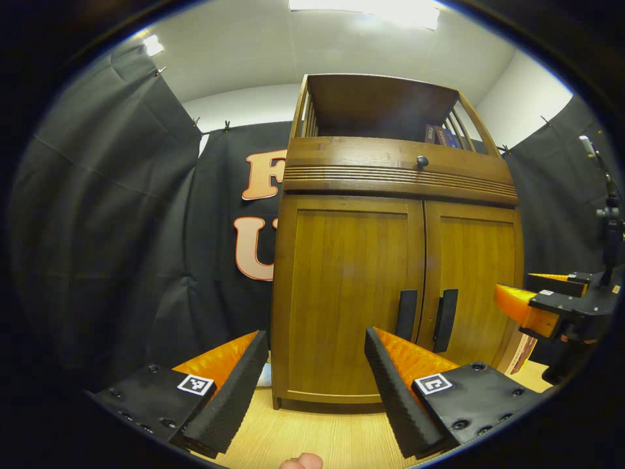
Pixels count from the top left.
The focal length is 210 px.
pixel (x=454, y=277) depth value (inches) = 13
camera range to pixel (x=459, y=336) (inches) = 12
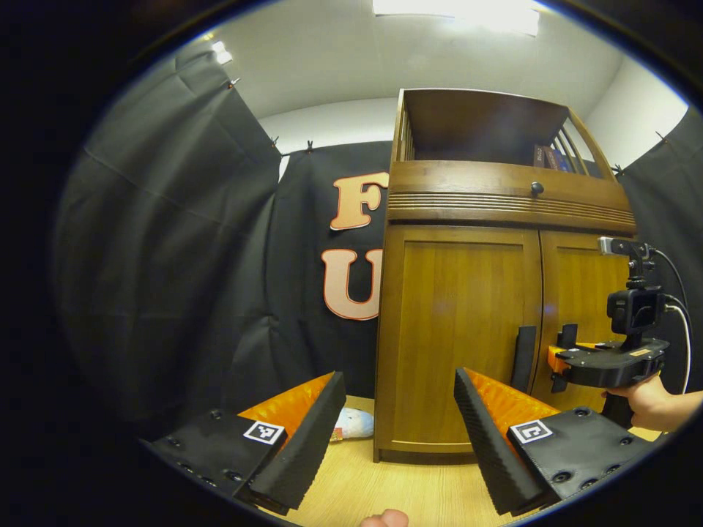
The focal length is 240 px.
pixel (x=411, y=195) depth value (inches) = 16
camera range to pixel (x=322, y=138) (inches) = 51
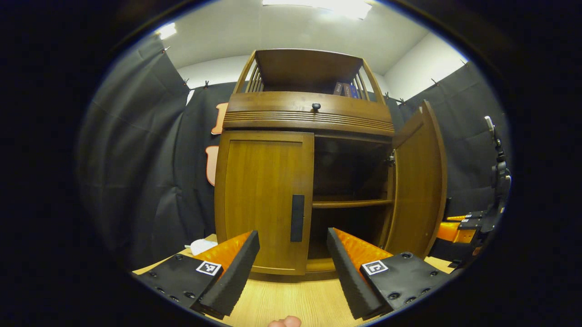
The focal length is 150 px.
pixel (x=369, y=231) depth value (inches) = 19
camera range to pixel (x=327, y=172) (inches) = 29
